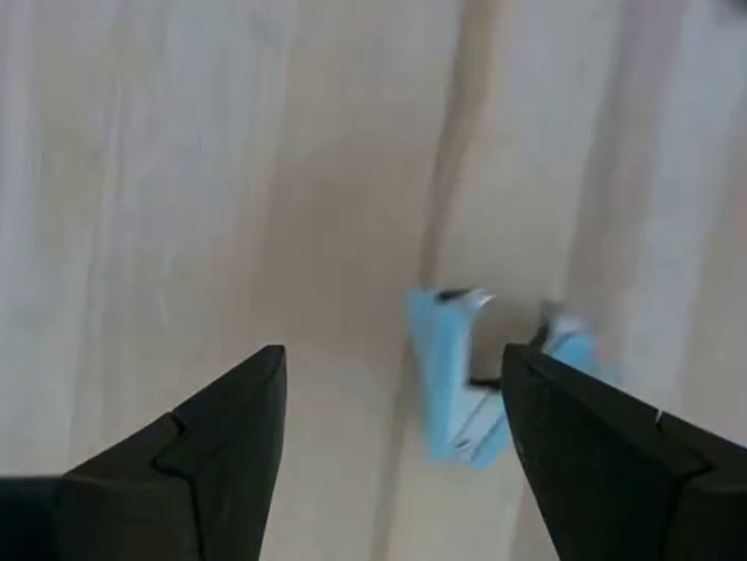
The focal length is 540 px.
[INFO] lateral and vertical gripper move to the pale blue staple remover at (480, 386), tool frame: right: 31 mm; down: 32 mm
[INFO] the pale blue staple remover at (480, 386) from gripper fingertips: 60 mm
